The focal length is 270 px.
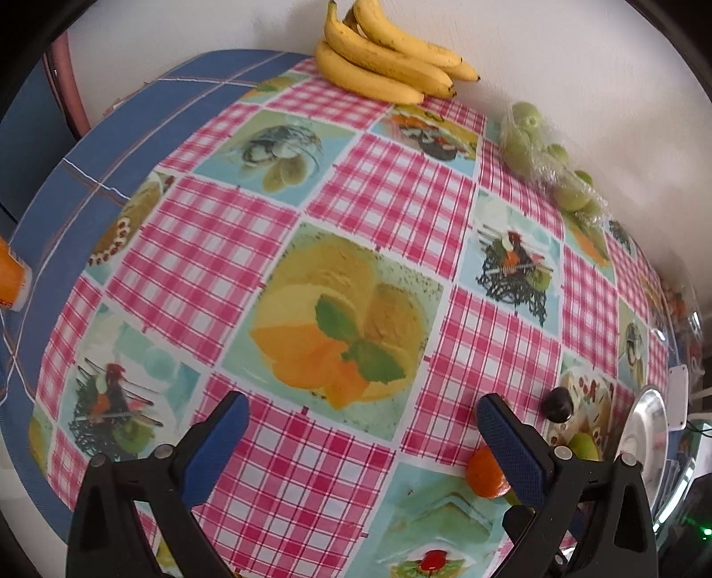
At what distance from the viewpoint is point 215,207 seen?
0.593 ft

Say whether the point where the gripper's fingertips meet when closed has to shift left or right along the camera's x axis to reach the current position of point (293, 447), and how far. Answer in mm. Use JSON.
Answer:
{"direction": "left", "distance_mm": 39}

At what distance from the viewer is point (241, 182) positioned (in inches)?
7.54

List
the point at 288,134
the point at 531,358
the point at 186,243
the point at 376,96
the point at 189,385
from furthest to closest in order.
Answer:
1. the point at 376,96
2. the point at 288,134
3. the point at 531,358
4. the point at 186,243
5. the point at 189,385

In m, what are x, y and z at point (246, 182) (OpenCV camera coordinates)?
(-0.094, -0.108, 0.192)

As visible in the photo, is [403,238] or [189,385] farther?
[403,238]

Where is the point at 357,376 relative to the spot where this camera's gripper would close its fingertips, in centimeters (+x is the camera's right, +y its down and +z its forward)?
(-0.2, 0.4, 3.3)

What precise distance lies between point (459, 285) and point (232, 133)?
0.261m

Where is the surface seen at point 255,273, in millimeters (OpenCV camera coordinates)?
(-70, -27, 172)

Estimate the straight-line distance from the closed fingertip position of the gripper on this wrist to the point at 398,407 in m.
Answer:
0.046

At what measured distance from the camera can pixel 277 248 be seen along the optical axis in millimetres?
180

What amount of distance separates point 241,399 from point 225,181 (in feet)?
0.603

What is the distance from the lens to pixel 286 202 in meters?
0.192

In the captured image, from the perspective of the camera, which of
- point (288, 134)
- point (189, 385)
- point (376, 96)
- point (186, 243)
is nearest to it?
point (189, 385)

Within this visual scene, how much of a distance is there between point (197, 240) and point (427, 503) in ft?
0.802

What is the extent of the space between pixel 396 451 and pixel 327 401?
0.054m

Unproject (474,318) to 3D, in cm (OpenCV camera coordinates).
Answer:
(8.4, 0.4, 19.1)

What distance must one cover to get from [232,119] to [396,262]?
9.51 inches

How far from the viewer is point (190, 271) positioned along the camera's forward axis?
164 millimetres

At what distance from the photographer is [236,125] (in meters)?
0.214

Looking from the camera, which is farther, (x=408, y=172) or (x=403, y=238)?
(x=408, y=172)

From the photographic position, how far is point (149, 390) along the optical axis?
134 millimetres

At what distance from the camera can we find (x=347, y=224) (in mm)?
195

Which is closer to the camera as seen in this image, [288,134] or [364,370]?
[364,370]

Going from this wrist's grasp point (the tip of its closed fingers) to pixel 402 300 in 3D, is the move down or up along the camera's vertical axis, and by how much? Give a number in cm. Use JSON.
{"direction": "up", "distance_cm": 4.3}

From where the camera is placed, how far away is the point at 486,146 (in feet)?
0.912

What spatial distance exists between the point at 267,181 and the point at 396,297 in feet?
0.461
